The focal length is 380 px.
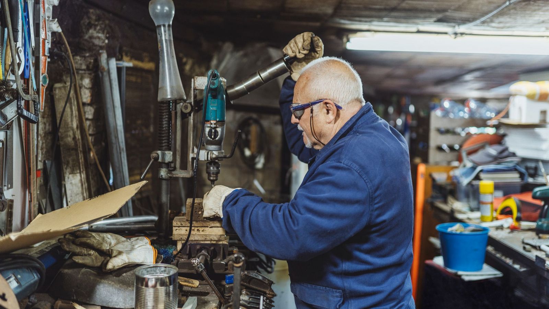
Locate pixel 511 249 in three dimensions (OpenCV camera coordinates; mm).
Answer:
(1603, 639, 2594)

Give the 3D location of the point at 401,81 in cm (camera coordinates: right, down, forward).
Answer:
(259, -148, 783)

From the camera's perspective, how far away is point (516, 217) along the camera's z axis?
10.3 feet

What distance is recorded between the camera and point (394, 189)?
1373 mm

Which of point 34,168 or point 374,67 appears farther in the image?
point 374,67

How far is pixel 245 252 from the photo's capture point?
6.65ft

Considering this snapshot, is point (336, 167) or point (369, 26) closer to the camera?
point (336, 167)

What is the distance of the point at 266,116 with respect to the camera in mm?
5125

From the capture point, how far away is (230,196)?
1.49m

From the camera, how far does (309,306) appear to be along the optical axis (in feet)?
4.82

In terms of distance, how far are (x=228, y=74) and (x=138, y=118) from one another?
157cm

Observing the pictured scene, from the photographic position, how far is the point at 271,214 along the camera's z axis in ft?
4.41

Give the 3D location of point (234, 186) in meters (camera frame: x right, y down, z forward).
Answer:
(-0.53, 0.42, 5.05)

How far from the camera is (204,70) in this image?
4.63 m

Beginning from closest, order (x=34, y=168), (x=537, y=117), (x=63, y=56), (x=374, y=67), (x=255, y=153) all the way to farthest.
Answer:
(x=34, y=168)
(x=63, y=56)
(x=537, y=117)
(x=255, y=153)
(x=374, y=67)

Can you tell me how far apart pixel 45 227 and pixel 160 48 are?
925 millimetres

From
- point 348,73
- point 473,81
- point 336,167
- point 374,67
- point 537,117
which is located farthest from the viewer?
point 473,81

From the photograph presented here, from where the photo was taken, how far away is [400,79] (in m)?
7.41

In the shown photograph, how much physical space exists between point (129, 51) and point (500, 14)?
3.25 meters

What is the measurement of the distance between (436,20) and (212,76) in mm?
2841

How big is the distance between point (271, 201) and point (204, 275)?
3.67 m

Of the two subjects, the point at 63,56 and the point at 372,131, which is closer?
the point at 372,131

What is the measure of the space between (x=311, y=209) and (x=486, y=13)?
3106 mm
